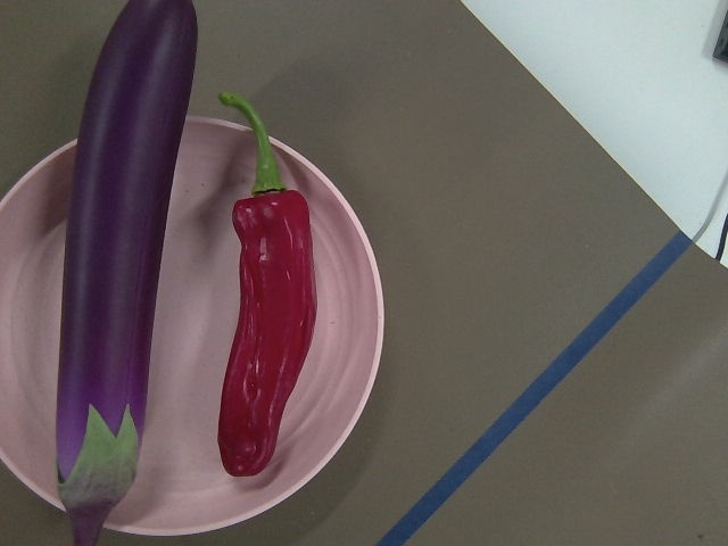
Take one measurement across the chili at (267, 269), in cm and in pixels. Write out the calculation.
Real span ≈ 15.3 cm
Edges: (267, 464), (268, 140)
Span in the image = √((268 - 267)² + (464 - 140)²) = 324 px
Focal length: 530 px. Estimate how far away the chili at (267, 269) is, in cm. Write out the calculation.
Distance = focal length · real span / span in the image = 530 · 15.3 / 324 = 25.0 cm
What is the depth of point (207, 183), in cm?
27.8
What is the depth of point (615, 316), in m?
0.292
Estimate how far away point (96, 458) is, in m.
0.218
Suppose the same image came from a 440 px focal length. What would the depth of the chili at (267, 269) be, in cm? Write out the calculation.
Distance = focal length · real span / span in the image = 440 · 15.3 / 324 = 20.8 cm
